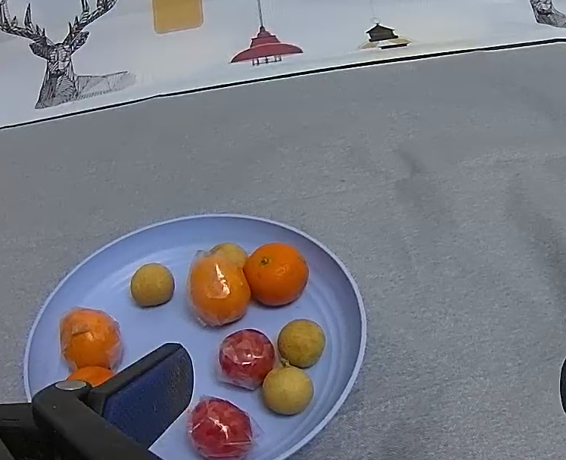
Query: Depth comparison between the spot at [162, 175] and the spot at [135, 350]: which is farther?
Result: the spot at [162, 175]
Query: Need depth of the spot at [209, 449] from the camera. A rough figure will do.
Result: 26 centimetres
Query: Work out how far the spot at [22, 340] is from the camera's viewpoint. A rough figure will do.
Result: 35 centimetres
Query: How far off is the spot at [56, 90] from whoever took this picture? A rough figure will do.
Result: 63 centimetres
Query: Please give distance of the spot at [209, 449] from the spot at [56, 90]. A rough figure will do.
Result: 51 centimetres
Query: At what distance from the camera does the spot at [0, 372] appear? A rough figure will do.
Result: 33 centimetres
Query: What's the z-distance of the spot at [81, 85] from the camera? A rough figure will do.
Result: 63 centimetres
Query: The spot at [0, 372] to the spot at [81, 85], how far? A rough figure will do.
Result: 40 centimetres
